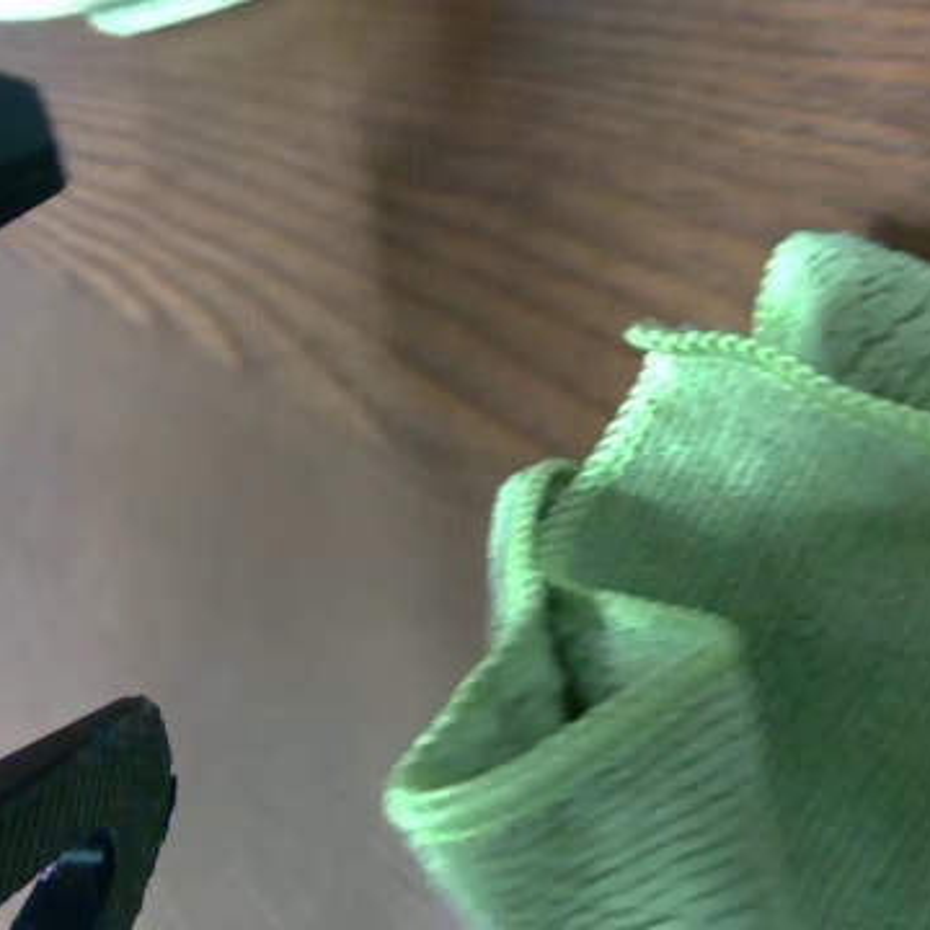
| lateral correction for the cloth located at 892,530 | right |
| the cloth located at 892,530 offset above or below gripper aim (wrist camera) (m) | up by 0.008 |
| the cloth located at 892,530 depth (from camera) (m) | 0.129 |
